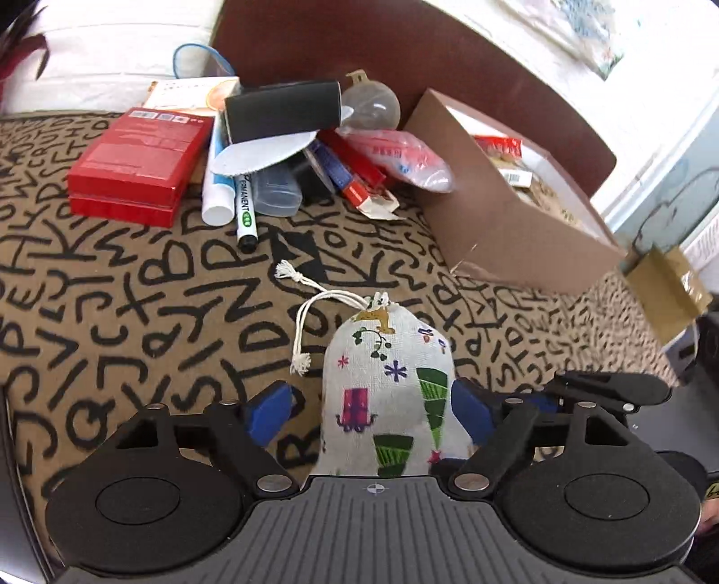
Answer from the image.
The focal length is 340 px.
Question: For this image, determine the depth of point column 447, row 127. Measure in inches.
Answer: 14.6 inches

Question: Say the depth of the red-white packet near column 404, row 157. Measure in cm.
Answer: 31.2 centimetres

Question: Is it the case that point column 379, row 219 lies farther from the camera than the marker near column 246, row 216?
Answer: Yes

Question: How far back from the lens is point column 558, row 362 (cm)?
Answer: 35.4 centimetres

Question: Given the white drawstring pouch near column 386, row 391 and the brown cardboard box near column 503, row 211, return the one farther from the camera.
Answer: The brown cardboard box

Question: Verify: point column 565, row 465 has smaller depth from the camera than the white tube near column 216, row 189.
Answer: Yes

